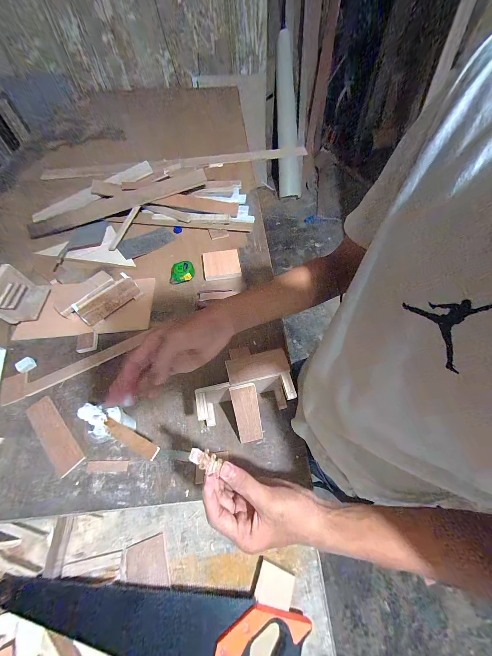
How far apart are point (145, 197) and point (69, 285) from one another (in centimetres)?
42.0

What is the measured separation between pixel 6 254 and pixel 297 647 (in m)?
1.648

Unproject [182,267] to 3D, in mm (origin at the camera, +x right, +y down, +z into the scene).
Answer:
(-200, -188, 696)

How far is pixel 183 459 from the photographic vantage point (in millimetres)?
465

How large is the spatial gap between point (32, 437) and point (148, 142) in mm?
1371

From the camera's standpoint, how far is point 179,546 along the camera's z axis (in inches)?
17.10

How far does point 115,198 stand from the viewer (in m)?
0.845

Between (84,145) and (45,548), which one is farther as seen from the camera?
(84,145)

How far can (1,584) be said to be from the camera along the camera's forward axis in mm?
397

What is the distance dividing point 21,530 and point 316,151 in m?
2.981

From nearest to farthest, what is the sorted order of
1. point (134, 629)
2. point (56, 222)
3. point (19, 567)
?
point (134, 629), point (19, 567), point (56, 222)

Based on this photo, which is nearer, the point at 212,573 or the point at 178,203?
the point at 212,573

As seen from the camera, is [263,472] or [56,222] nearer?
[263,472]

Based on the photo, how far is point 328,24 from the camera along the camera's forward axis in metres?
1.730

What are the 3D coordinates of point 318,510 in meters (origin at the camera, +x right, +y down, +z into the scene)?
(0.083, 0.210, 0.256)

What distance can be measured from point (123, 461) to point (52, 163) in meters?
1.533

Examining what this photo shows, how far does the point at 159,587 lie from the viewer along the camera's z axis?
0.397 metres

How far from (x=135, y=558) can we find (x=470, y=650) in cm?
149.5

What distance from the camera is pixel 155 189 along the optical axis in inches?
33.22

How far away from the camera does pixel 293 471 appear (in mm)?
456

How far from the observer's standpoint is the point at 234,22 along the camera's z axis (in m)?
1.553

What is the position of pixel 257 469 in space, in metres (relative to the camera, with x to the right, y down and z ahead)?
(0.025, 0.292, 0.461)

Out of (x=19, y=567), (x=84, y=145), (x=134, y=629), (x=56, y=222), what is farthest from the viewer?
(x=84, y=145)
